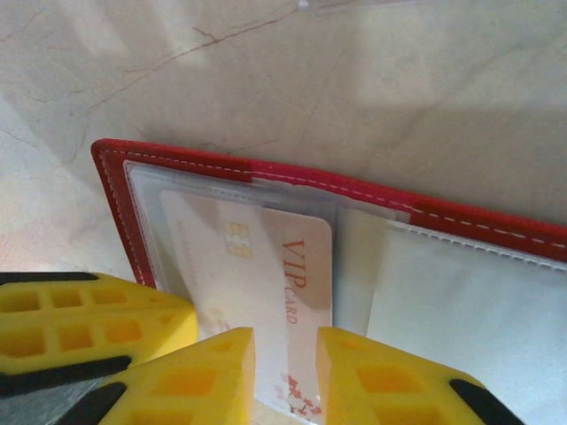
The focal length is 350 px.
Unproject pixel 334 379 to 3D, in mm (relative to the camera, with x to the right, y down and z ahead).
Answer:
(10, 31, 65)

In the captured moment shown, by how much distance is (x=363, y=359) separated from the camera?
0.234 ft

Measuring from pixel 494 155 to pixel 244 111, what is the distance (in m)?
0.06

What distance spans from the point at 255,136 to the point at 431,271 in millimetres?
55

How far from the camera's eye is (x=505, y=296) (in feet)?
0.24

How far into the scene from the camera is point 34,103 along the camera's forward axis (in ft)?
0.46

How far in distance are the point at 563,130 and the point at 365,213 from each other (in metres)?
0.04

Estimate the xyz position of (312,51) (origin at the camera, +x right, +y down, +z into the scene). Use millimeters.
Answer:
(7, -36, 76)

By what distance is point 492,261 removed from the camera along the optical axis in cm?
7.2

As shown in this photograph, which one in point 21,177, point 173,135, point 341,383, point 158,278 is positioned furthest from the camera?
point 21,177

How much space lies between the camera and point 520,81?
6.0 centimetres

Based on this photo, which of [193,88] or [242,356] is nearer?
[242,356]

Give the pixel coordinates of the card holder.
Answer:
(113, 181)

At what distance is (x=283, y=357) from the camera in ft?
0.38

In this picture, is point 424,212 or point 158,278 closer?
point 424,212

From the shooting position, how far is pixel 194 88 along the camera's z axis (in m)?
0.10

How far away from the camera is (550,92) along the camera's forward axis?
59mm

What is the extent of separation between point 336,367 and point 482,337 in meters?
0.04
